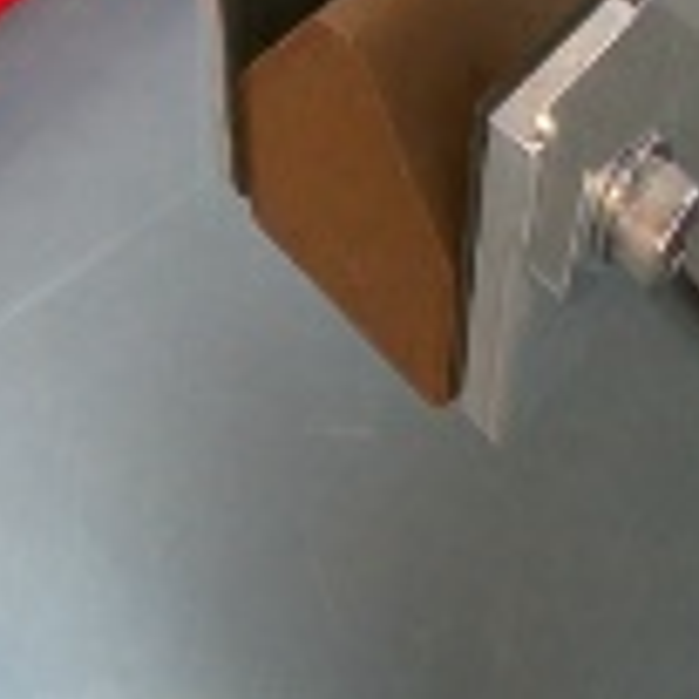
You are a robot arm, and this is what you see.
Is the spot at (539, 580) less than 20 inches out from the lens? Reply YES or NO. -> YES
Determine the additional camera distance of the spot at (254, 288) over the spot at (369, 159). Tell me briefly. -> Roughly 6.1 inches farther from the camera.
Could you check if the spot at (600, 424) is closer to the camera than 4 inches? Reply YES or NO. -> NO
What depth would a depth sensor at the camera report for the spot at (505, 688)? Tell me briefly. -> Depth: 9.1 inches.
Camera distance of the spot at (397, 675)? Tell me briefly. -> Roughly 9.1 inches from the viewpoint.
